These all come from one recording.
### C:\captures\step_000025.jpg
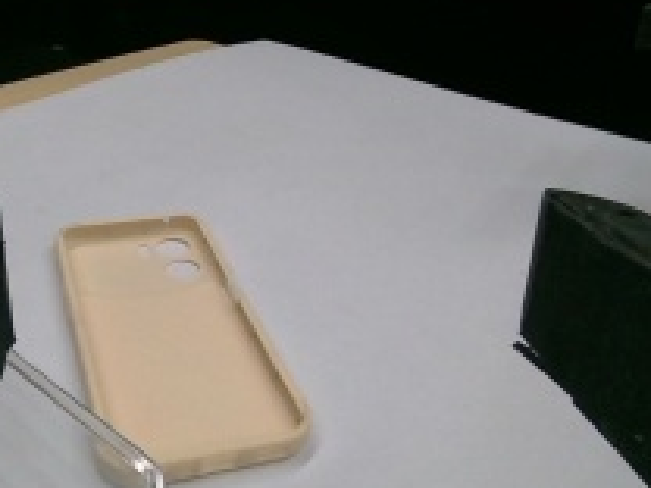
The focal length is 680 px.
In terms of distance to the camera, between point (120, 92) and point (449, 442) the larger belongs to point (120, 92).
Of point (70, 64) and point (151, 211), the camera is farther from point (70, 64).
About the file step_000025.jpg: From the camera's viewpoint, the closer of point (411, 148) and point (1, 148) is point (1, 148).
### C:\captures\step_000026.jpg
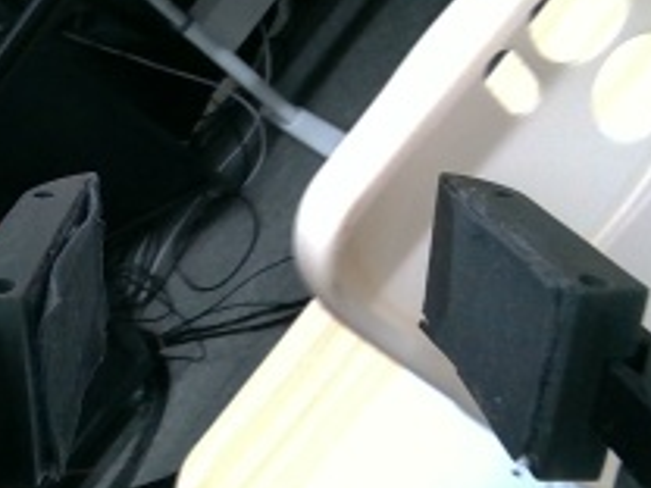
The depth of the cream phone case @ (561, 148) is 12.0 centimeters.
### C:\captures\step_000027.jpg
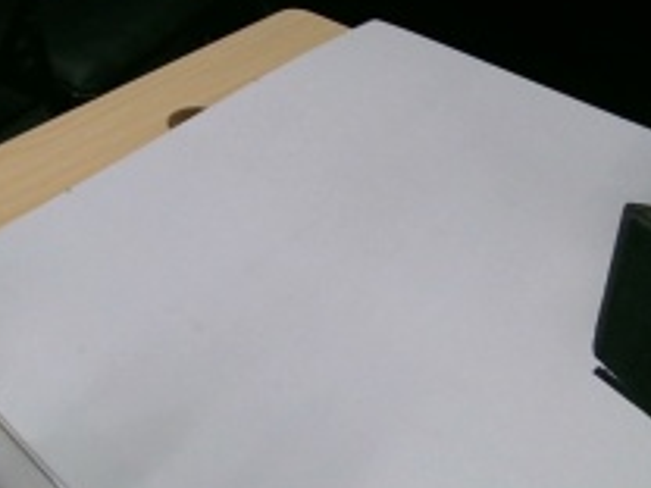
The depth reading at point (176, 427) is 32.8 centimeters.
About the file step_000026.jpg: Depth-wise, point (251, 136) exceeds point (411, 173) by 167.0 centimeters.
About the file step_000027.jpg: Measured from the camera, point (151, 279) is 39.4 centimeters away.
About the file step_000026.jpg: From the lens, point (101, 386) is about 142.8 centimeters away.
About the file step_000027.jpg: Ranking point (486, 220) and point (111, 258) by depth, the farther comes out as point (486, 220).
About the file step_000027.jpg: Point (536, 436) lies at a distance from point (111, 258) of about 25.5 centimeters.
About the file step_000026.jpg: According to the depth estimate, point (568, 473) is 8.3 centimeters from the camera.
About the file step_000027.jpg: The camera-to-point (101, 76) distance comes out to 97.2 centimeters.
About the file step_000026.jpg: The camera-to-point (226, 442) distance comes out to 35.8 centimeters.
